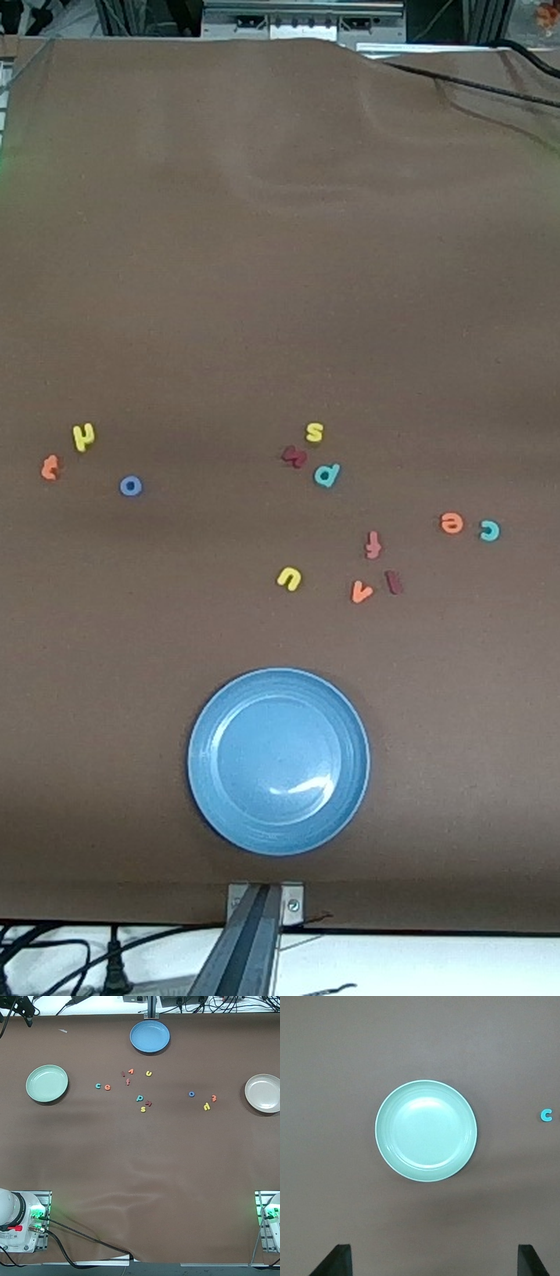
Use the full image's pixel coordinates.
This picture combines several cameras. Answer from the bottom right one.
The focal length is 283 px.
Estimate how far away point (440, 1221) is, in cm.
59.4
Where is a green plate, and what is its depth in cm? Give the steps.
Location: (425, 1130)
Edges: (374, 1130), (477, 1130)
Apparent span = 477 - 374 = 103 px
Physical span ~ 19.9 cm
Depth = focal length * physical span / apparent span = 283 * 19.9 / 103 = 54.7 cm
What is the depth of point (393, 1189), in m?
0.59
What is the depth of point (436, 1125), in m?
0.56
